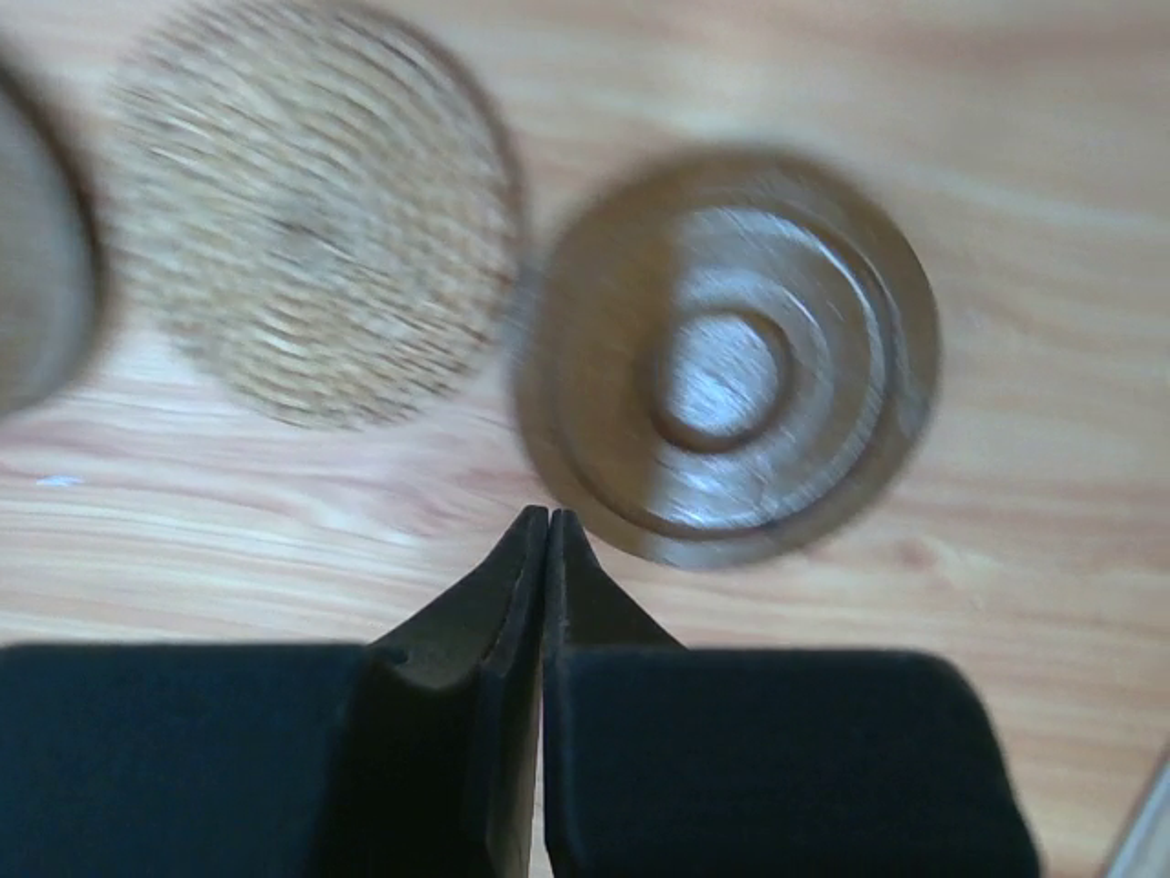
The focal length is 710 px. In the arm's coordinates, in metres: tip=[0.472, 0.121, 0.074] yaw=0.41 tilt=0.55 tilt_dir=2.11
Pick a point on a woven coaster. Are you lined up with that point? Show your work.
Woven coaster: pixel (319, 200)
Spot straight below the gripper: (569, 451)
Gap right in the picture ≈ -0.062 m
Gap up in the picture ≈ 0.065 m
Picture right, in the arm's axes = (cos(yaw), sin(yaw)) = (cos(0.41), sin(0.41)) = (0.917, 0.399)
Picture up, in the arm's axes = (-sin(yaw), cos(yaw)) = (-0.399, 0.917)
Move = gap right × picture right + gap up × picture up = -0.062 × (0.917, 0.399) + 0.065 × (-0.399, 0.917) = (-0.083, 0.035) m
Goal = tip + move = (0.472, 0.121) + (-0.083, 0.035) = (0.389, 0.156) m
Distance to move = √((-0.083)² + 0.035²) = 0.090 m
Lined up (within 0.02 m)? 0.090 ≥ 0.02, so no
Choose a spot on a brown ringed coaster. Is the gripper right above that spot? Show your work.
Brown ringed coaster: pixel (728, 366)
Spot straight below the gripper: (569, 451)
Gap right in the picture ≈ 0.040 m
Gap up in the picture ≈ 0.025 m
Picture right, in the arm's axes = (cos(yaw), sin(yaw)) = (cos(0.41), sin(0.41)) = (0.917, 0.399)
Picture up, in the arm's axes = (-sin(yaw), cos(yaw)) = (-0.399, 0.917)
Move = gap right × picture right + gap up × picture up = 0.040 × (0.917, 0.399) + 0.025 × (-0.399, 0.917) = (0.027, 0.039) m
Goal = tip + move = (0.472, 0.121) + (0.027, 0.039) = (0.499, 0.160) m
Distance to move = √(0.027² + 0.039²) = 0.047 m
Lined up (within 0.02 m)? 0.047 ≥ 0.02, so no
